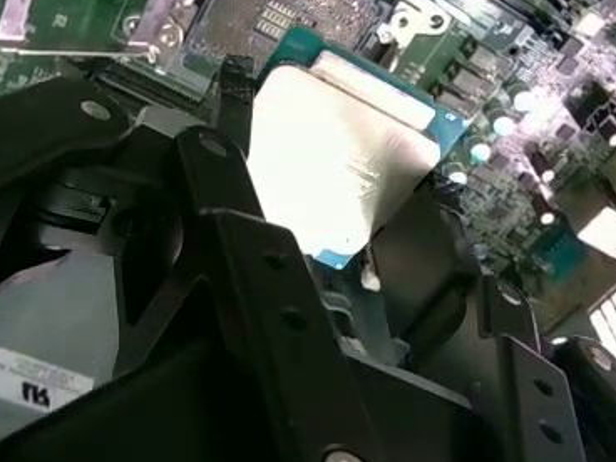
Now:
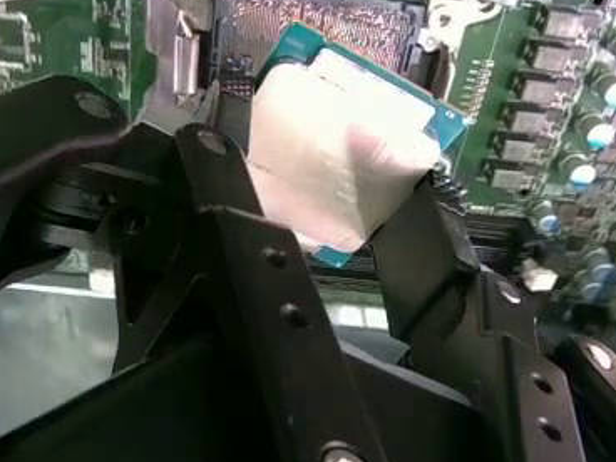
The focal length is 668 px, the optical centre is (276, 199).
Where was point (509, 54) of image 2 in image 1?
[438, 67]
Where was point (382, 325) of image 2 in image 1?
hidden
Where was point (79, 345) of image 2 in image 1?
hidden
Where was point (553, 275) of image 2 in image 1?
hidden
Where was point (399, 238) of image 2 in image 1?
on the gripper
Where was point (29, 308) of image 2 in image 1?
out of view
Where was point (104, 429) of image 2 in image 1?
on the gripper
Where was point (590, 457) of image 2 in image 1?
on the gripper
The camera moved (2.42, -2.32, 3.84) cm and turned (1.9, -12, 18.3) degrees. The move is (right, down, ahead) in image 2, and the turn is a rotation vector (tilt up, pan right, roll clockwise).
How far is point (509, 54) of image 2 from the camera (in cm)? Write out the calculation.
Same point in image 1: (438, 67)
Lens distortion: small
Without the rotation = (438, 67) rotated by (-1.9, 12, -18.3) degrees = (541, 11)
Parallax in y = 11 − 54 = -43 px
Pixels from centre = 11 − 199 = -188 px
Depth = (focal length × move down − pixels from centre × move ahead) / parallax = (668 × (-2.32) − (-188) × 3.84) / (-43) = (-1549.76 − (-721.92)) / (-43) = -827.84 / (-43) = 19.3 cm
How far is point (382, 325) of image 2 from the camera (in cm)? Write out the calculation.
Same point in image 1: hidden, so can't triangulate
Depth ≈ 25.5 cm
